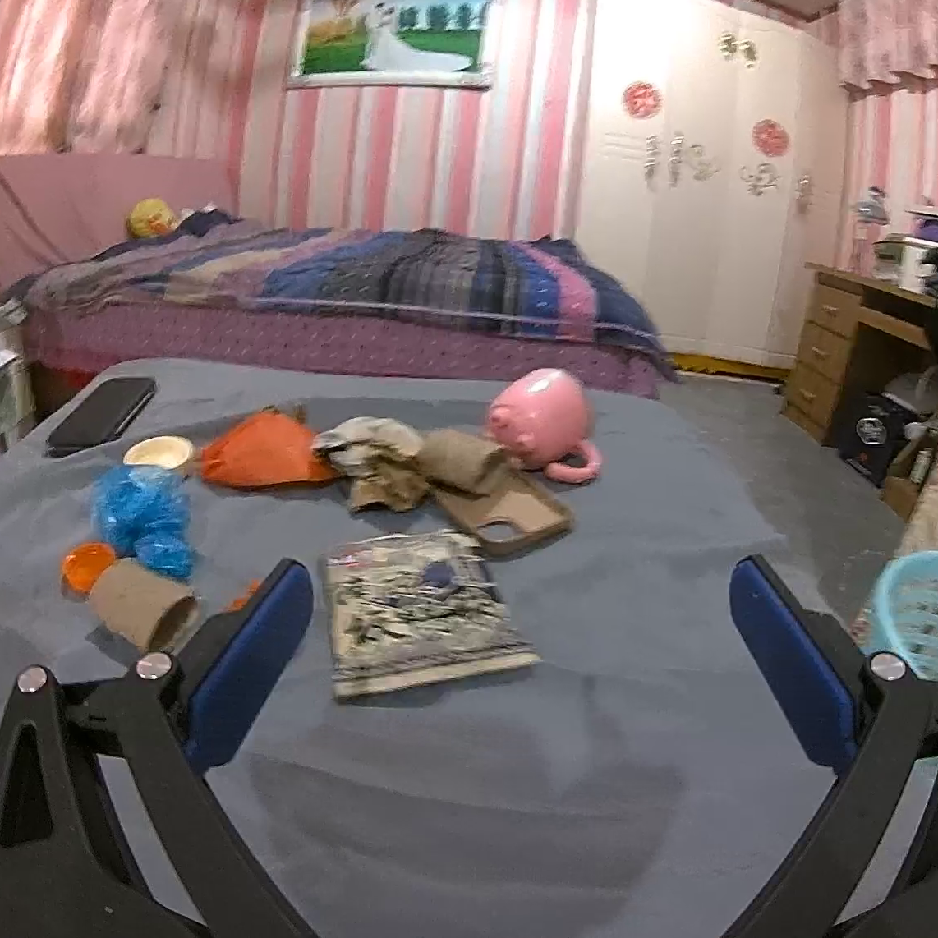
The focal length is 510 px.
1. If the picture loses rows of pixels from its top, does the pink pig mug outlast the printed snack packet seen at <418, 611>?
no
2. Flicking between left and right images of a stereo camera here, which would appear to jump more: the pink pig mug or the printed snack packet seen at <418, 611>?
the printed snack packet
